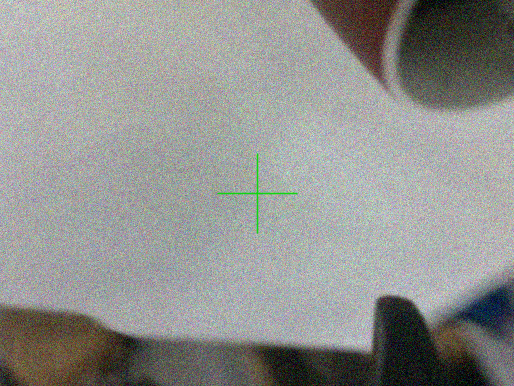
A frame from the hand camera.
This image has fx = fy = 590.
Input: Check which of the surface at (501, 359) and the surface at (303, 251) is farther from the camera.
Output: the surface at (501, 359)
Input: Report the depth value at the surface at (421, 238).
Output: about 20.2 in
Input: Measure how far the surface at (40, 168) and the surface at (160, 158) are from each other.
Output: about 2.2 in
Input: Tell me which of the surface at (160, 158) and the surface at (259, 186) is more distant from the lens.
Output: the surface at (259, 186)
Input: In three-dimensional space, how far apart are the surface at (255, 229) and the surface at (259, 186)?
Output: about 2.0 in
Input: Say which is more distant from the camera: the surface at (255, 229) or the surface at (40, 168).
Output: the surface at (255, 229)
